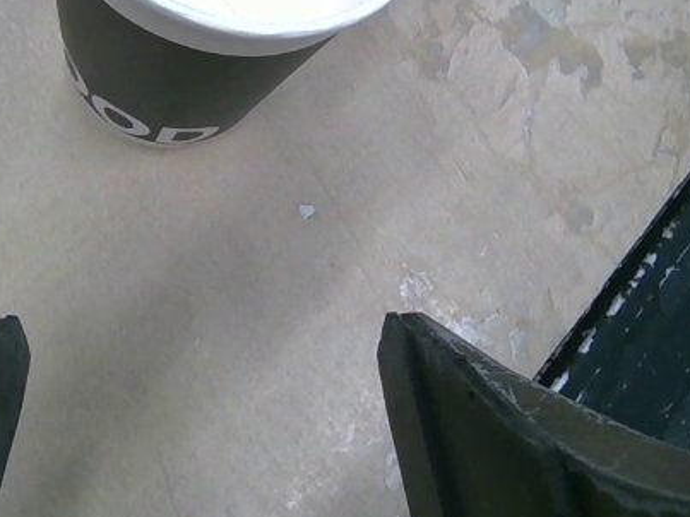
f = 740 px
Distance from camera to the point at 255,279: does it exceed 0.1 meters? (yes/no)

yes

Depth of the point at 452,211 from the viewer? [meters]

0.271 meters

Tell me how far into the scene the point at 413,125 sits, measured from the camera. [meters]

0.271 meters

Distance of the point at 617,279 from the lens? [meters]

0.293 meters

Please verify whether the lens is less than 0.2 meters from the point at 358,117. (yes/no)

no

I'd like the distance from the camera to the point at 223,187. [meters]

0.239 meters

